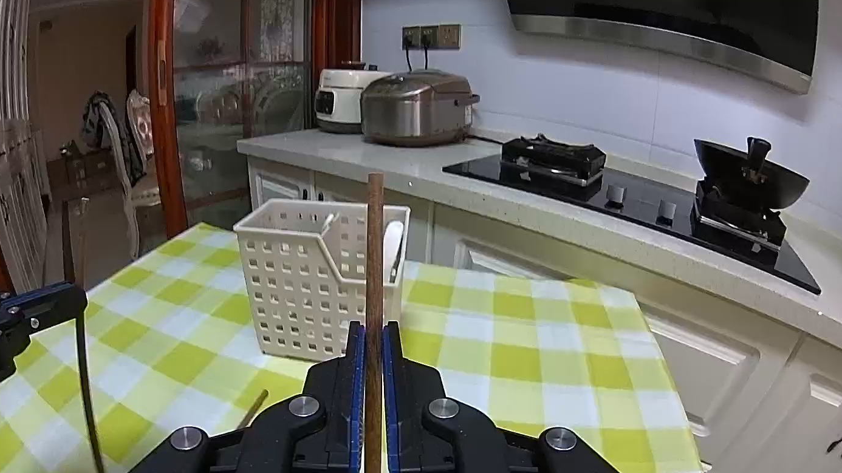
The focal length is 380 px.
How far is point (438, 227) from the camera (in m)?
0.734
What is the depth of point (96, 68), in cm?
378.0
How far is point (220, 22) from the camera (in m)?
1.125
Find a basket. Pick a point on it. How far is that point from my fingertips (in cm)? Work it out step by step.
Where the fingertips would meet: at (376, 346), depth ≈ 12.9 cm
Basket: at (301, 251), depth ≈ 31.9 cm
Ahead = object depth - fingertip depth = 31.9 - 12.9 = 19.0 cm
Right of the fingertips ≈ -6.3 cm
Down from the fingertips ≈ -3.0 cm
Straight-line distance = √(ahead² + right² + down²) = √(19.0² + (-6.3)² + (-3.0)²) = 20.2 cm
